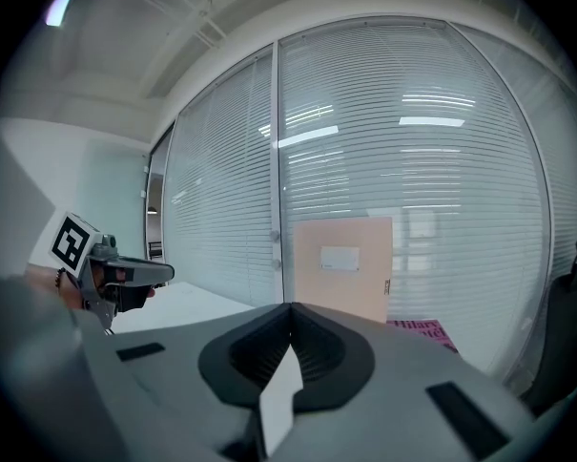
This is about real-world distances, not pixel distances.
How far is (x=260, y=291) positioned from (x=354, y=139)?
2.046 ft

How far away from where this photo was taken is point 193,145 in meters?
0.78

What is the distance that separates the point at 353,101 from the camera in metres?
0.37

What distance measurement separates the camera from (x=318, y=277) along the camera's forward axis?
339 mm

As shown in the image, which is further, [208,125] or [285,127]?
[208,125]

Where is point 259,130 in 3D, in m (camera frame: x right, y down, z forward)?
(-0.124, -0.435, 0.540)

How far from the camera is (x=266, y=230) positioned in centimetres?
51.6

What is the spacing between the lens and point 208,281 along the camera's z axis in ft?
2.22

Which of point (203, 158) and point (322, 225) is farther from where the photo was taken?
point (203, 158)

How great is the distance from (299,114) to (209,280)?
0.86 meters

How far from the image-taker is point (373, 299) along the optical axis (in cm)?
28.0

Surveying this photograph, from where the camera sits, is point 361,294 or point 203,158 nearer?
point 361,294

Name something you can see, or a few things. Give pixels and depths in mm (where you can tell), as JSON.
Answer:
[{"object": "beige board", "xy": [345, 267], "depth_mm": 308}, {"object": "pink book", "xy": [422, 330]}]

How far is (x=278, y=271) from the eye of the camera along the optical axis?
46.6cm

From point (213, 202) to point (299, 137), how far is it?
1.629 feet

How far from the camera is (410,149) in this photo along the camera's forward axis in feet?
1.00

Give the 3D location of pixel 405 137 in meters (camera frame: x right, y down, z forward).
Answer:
(0.345, -0.274, 0.307)

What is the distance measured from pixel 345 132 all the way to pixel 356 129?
3.5cm
